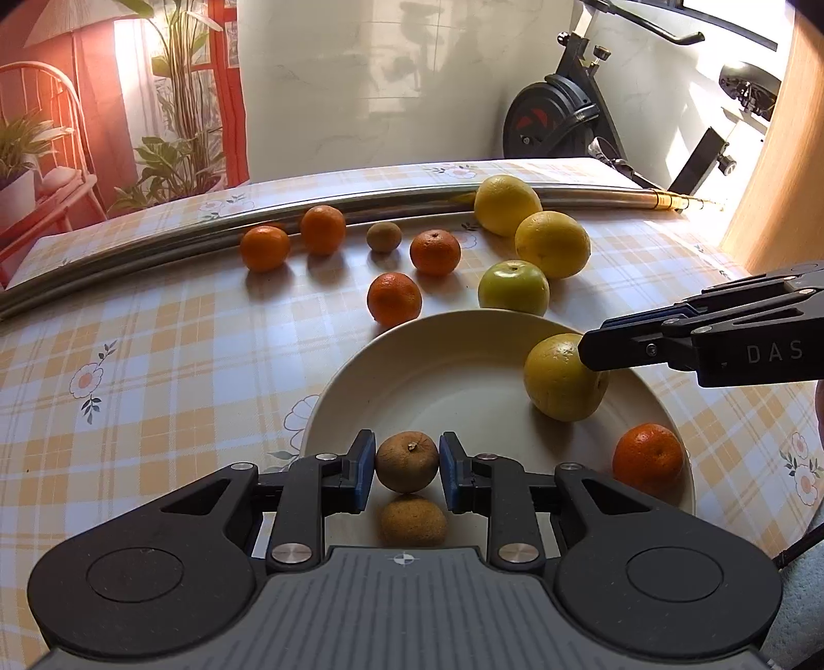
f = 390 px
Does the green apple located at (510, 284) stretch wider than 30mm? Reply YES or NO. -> YES.
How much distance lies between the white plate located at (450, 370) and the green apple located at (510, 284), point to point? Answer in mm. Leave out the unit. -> 67
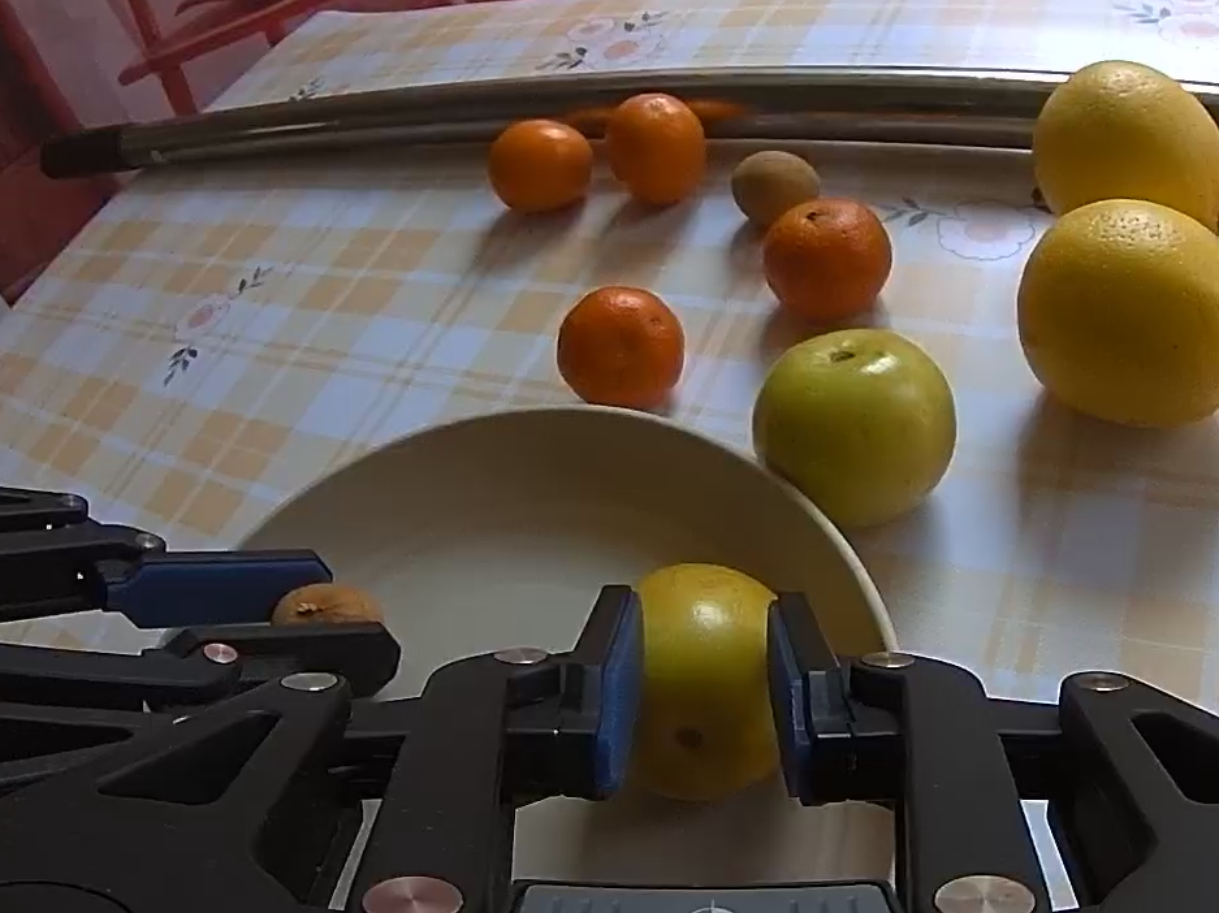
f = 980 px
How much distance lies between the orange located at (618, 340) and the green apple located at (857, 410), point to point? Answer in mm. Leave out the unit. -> 80
